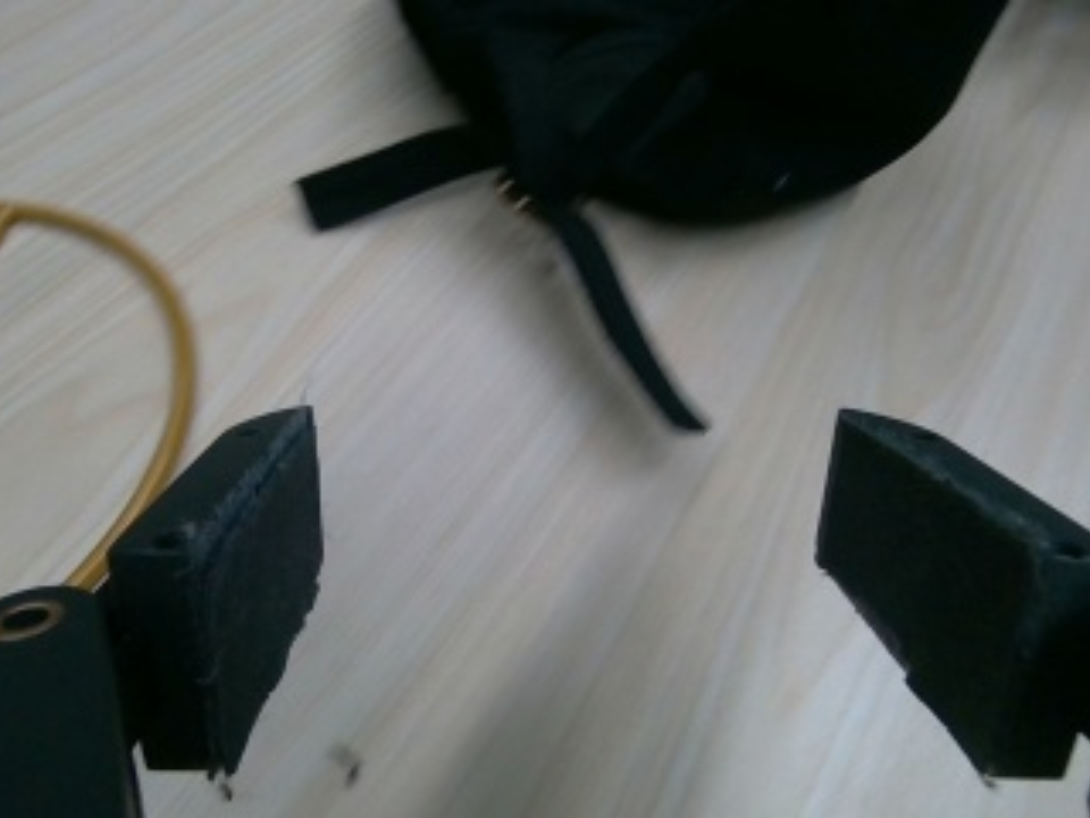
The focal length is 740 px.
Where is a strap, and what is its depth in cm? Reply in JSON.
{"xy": [369, 182], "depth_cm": 23.5}
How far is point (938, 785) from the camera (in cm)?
15.0
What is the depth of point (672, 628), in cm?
16.6
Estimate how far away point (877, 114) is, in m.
0.216
